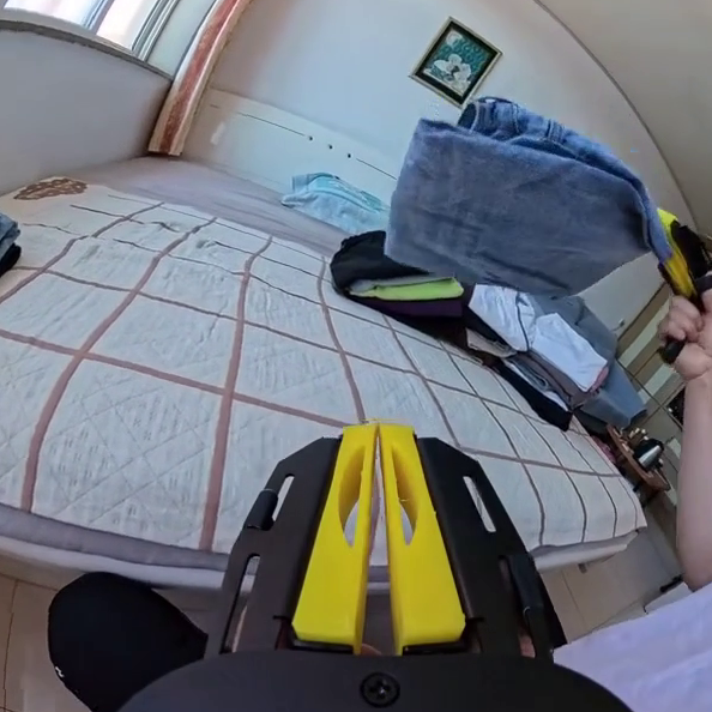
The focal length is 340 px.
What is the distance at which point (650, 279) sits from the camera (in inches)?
123.03

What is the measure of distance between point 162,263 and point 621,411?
3824 millimetres

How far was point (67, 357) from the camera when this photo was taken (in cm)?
30.7

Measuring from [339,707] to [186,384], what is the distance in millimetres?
391

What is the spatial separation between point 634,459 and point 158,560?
289.1cm

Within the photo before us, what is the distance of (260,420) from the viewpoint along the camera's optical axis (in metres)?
0.38

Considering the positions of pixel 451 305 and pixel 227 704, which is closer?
pixel 227 704

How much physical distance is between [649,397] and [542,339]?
3.50 m

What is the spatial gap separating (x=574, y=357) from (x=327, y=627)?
1.12 meters

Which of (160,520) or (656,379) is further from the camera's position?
(656,379)

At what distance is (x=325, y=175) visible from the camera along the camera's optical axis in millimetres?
2120

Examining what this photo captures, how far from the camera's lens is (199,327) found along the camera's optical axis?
48.0cm

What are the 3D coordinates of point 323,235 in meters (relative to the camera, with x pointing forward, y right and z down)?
(1.487, -0.147, -0.546)

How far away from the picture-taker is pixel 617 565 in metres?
1.56

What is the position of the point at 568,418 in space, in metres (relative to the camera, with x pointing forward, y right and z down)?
(0.892, 0.652, 0.165)

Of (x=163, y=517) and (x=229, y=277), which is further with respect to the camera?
(x=229, y=277)

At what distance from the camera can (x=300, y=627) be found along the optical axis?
0.05 meters

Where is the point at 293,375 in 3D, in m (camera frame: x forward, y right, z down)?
(0.486, -0.092, 0.027)

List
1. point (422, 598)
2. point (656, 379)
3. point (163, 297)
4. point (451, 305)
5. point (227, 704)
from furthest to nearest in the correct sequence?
point (656, 379)
point (451, 305)
point (163, 297)
point (422, 598)
point (227, 704)

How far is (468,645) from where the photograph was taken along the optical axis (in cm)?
4.9

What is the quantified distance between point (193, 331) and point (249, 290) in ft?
0.72

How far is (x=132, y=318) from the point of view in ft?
1.40

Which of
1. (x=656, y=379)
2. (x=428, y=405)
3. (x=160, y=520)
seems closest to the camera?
(x=160, y=520)
